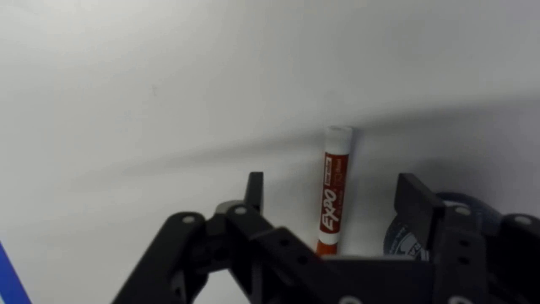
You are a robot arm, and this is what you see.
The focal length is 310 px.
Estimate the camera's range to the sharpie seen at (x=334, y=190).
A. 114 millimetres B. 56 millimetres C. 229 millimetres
C. 229 millimetres
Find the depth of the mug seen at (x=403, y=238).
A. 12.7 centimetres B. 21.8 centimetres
B. 21.8 centimetres
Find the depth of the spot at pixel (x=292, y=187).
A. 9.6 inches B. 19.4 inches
A. 9.6 inches
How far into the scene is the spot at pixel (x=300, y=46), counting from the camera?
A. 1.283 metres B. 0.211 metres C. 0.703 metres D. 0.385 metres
B. 0.211 metres
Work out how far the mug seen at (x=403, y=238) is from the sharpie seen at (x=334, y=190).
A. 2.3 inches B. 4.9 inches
A. 2.3 inches
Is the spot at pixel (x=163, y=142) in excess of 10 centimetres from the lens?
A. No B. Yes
B. Yes
